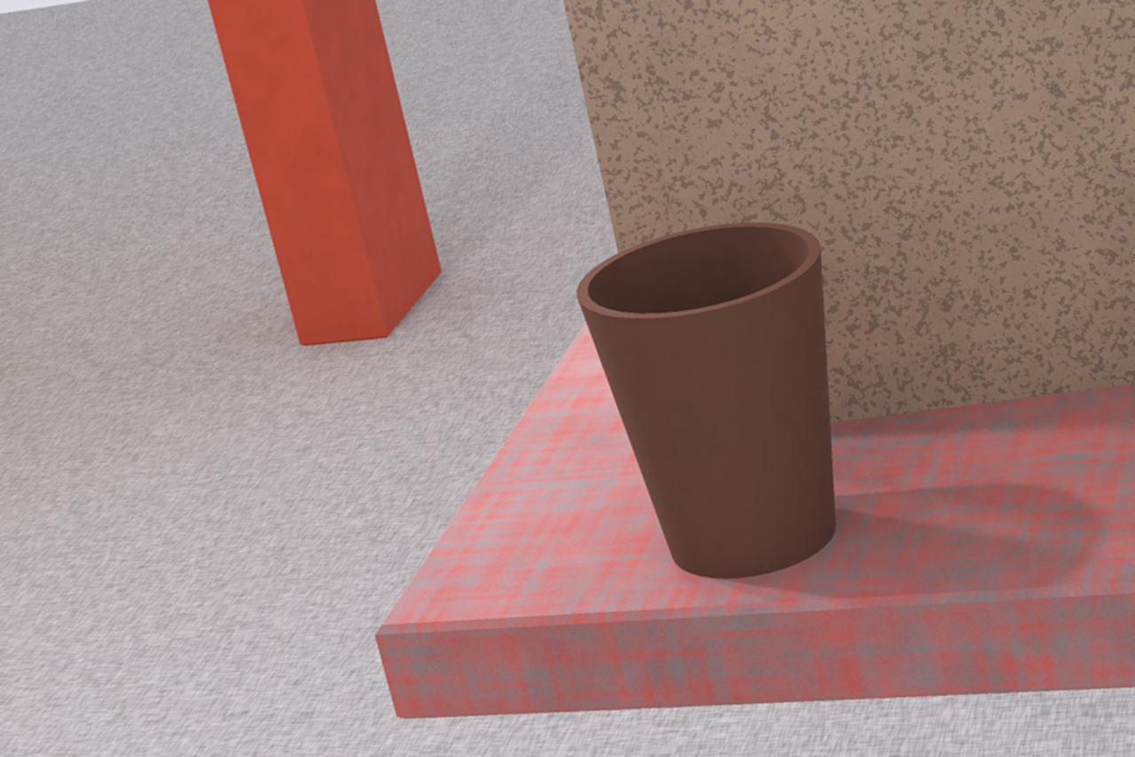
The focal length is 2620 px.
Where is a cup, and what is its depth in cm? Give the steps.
Pixel: (723, 390)
Opposite edges: (696, 228), (715, 577)
Size in the image = √((715 − 696)² + (577 − 228)²) = 350 px
True size ≈ 9.6 cm
Distance = focal length × true size / size in the image = 2620 × 9.6 / 350 = 71.9 cm
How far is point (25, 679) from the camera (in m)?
2.737
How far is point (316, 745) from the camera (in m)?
2.469
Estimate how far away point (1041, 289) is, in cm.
75.3
